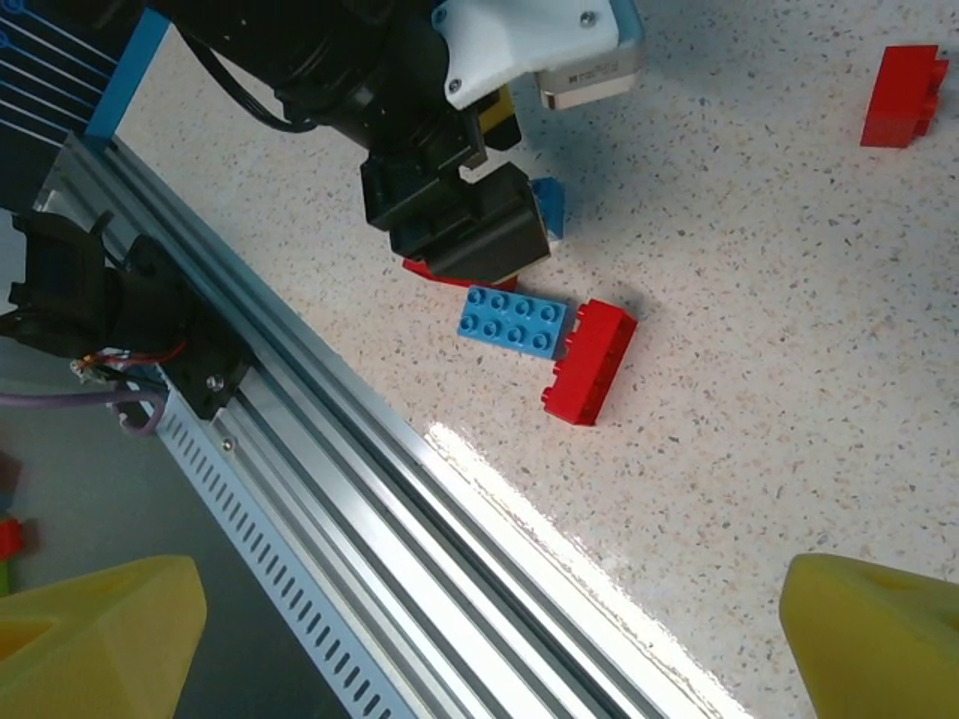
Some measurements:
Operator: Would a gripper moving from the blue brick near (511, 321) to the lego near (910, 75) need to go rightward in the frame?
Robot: yes
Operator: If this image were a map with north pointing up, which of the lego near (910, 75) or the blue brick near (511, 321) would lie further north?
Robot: the lego
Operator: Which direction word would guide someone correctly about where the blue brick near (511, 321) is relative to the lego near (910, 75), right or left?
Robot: left
